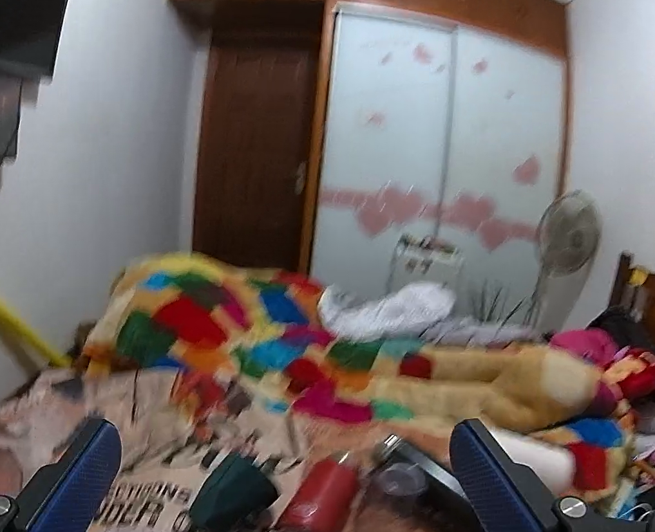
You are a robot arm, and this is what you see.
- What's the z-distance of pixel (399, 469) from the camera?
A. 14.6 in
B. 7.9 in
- A
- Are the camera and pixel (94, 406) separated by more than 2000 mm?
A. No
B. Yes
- A
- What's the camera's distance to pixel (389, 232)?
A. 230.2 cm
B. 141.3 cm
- A
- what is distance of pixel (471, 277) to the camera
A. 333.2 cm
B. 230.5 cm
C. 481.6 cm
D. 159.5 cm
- B
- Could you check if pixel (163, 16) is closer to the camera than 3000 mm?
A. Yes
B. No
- A
